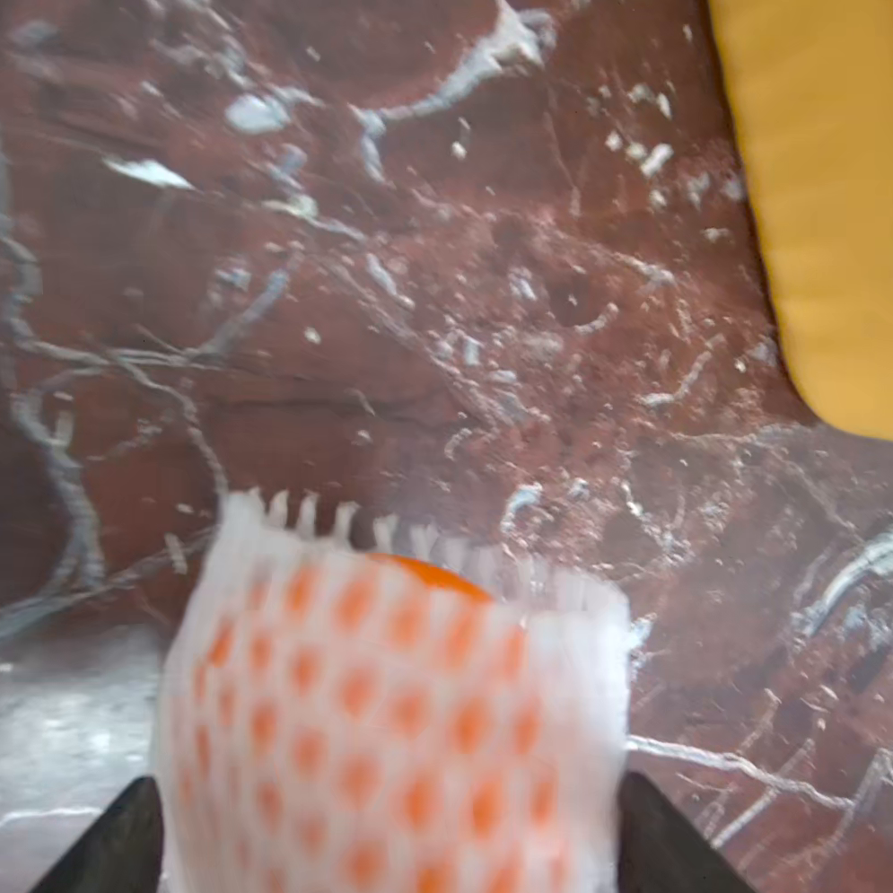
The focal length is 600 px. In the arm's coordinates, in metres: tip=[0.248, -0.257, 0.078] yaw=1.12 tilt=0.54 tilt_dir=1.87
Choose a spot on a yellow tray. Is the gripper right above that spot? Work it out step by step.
Yellow tray: pixel (844, 20)
Where the gripper would land: (284, 642)
Offset right in the picture ≈ 0.124 m
Offset up in the picture ≈ 0.140 m
Picture right, in the arm's axes = (cos(yaw), sin(yaw)) = (cos(1.12), sin(1.12)) = (0.436, 0.900)
Picture up, in the arm's axes = (-sin(yaw), cos(yaw)) = (-0.900, 0.436)
Move = offset right * picture right + offset up * picture up = 0.124 * (0.436, 0.900) + 0.140 * (-0.900, 0.436) = (-0.072, 0.173) m
New position = tip + move = (0.248, -0.257) + (-0.072, 0.173) = (0.176, -0.084) m
Distance to move = sqrt((-0.072)^2 + 0.173^2) = 0.187 m
Lined up (within 0.02 m)? 0.187 >= 0.02, so no
